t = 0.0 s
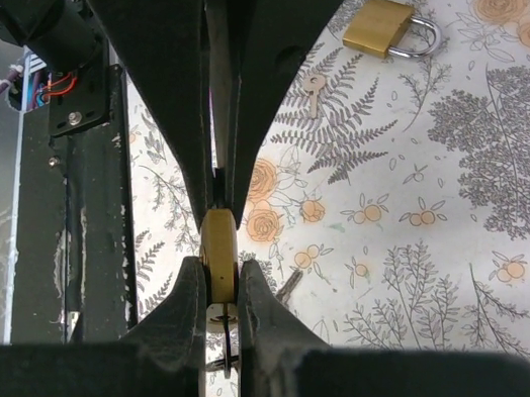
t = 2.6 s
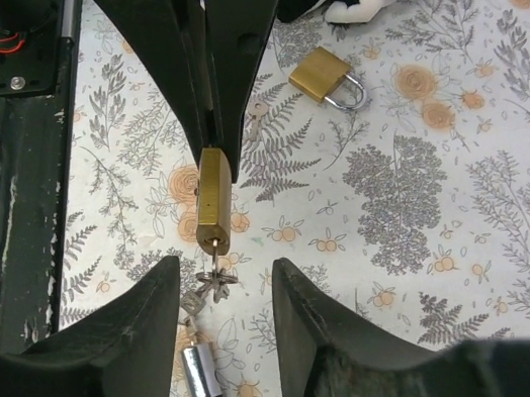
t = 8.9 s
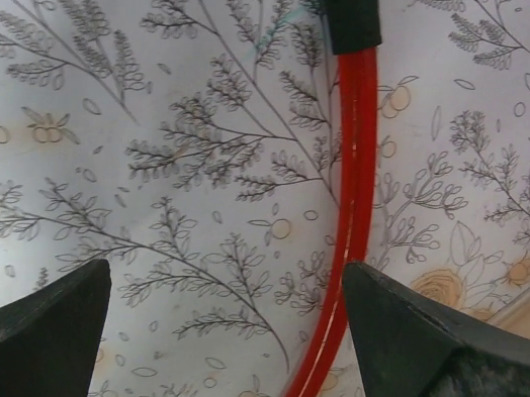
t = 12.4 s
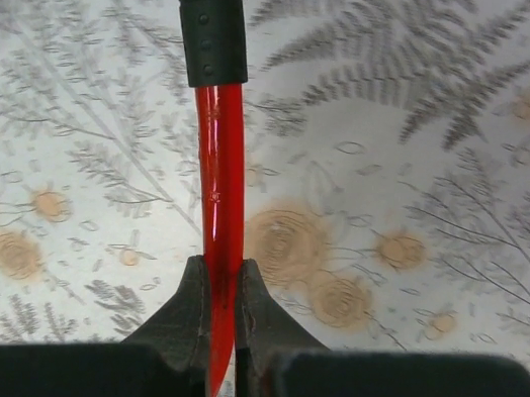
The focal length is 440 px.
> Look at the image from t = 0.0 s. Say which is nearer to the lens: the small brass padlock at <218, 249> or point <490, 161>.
The small brass padlock at <218, 249>.
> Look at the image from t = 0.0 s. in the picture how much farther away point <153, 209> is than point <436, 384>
13.6 inches.
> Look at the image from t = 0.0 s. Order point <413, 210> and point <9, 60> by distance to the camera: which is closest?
Point <413, 210>.
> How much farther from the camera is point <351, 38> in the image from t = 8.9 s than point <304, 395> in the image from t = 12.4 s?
4.5 inches.
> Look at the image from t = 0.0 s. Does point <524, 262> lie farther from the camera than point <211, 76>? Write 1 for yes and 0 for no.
1
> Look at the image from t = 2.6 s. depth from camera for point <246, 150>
16.0 inches.
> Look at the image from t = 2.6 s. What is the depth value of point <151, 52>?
5.2 inches.
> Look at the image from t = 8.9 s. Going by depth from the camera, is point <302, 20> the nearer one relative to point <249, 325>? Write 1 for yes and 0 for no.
1
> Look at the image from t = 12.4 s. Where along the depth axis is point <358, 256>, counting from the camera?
8.3 inches.
